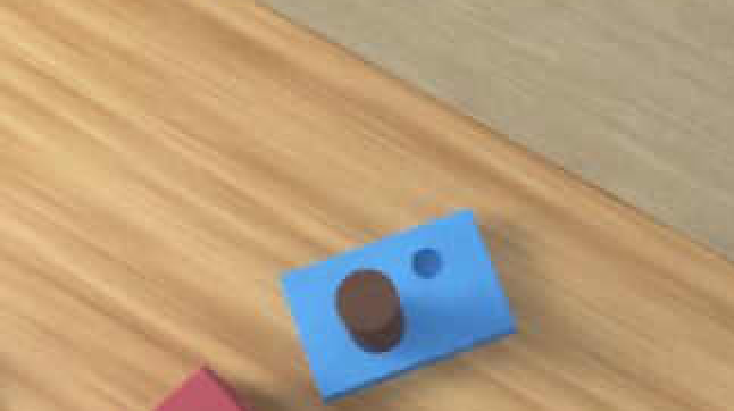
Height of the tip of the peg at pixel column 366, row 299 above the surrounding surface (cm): 4.7 cm
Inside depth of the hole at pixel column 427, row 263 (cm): 0.5 cm
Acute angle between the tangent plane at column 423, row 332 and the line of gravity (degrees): 90 deg
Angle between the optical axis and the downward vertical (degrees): 17 deg
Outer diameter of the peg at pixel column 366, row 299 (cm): 2.2 cm
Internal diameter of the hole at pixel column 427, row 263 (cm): 1.2 cm
